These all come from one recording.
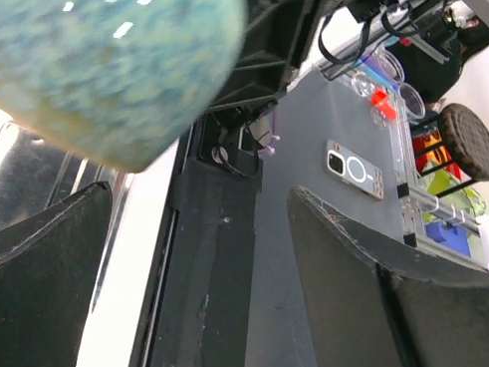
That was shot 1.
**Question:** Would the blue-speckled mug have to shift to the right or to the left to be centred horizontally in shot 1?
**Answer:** Right

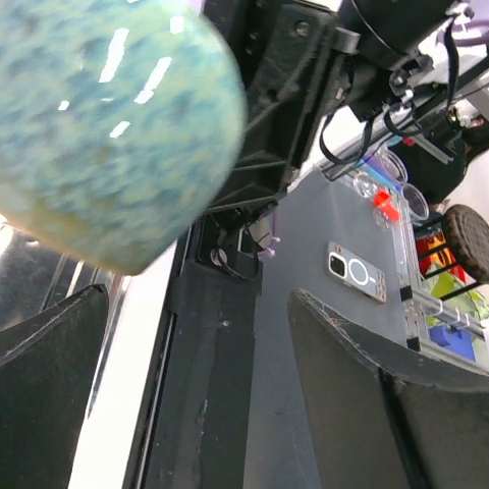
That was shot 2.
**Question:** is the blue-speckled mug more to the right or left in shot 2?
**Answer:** Left

